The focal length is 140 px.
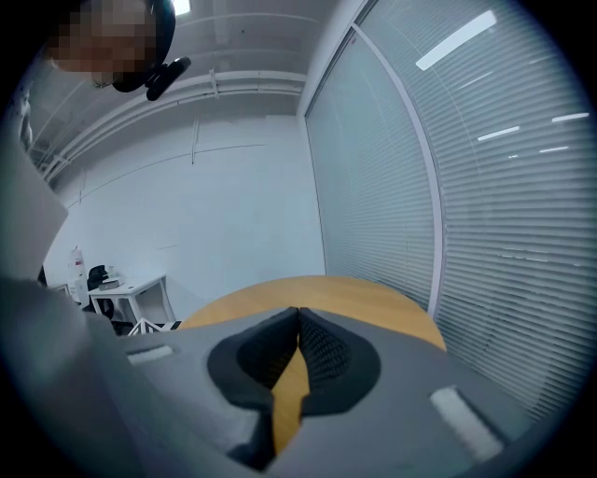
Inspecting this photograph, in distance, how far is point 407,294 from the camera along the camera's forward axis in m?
0.555

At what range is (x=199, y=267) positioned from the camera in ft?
4.658

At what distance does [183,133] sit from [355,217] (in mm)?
2276

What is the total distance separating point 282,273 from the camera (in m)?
1.624

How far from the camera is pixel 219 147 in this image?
4.614 feet

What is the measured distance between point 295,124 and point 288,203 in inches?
44.37

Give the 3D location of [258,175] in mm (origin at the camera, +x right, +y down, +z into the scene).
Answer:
(-470, -735, 1533)

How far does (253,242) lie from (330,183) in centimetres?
101.8

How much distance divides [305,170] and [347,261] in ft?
3.732

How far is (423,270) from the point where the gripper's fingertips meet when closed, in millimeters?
644

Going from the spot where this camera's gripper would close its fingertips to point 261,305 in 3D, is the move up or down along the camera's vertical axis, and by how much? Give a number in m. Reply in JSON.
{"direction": "down", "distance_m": 0.269}

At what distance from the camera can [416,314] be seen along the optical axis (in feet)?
1.283

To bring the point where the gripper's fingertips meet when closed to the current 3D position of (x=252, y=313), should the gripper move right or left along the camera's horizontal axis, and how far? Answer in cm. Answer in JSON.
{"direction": "left", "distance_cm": 20.1}

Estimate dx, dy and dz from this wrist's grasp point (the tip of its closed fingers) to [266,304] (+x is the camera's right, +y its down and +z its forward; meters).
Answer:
(-0.153, 0.265, 0.535)

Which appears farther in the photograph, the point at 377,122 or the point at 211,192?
the point at 211,192

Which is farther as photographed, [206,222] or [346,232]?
[206,222]

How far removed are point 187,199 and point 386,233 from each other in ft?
6.255

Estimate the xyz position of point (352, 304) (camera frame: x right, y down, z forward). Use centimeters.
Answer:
(22.7, 28.2, 55.7)

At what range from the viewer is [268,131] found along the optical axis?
153.1 cm

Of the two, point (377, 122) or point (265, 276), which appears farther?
point (265, 276)

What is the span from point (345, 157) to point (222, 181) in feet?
4.353

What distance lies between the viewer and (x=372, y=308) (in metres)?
0.500

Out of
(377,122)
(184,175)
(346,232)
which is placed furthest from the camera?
(184,175)

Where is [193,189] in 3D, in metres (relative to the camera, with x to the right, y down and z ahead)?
(-1.216, -0.577, 1.359)

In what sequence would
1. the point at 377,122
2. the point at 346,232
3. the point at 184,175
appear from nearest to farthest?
the point at 377,122
the point at 346,232
the point at 184,175

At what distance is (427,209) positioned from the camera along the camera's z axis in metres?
0.433

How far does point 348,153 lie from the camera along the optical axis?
0.836m
